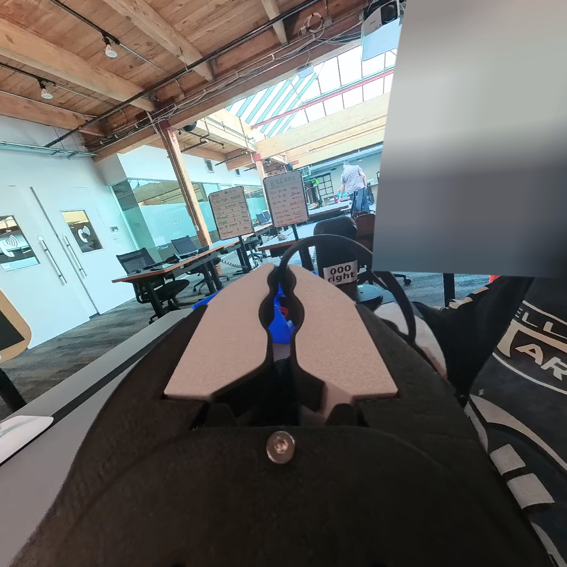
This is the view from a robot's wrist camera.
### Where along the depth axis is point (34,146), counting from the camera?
The camera is 3.81 m from point (34,146).

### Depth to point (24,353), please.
About 3.53 m.

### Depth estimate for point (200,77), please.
3.86 m.

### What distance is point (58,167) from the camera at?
Estimated at 4.39 m.

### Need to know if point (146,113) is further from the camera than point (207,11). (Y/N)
Y.

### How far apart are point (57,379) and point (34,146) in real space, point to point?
Looks like 3.85 m.

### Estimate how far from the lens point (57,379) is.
Its depth is about 2.41 m.

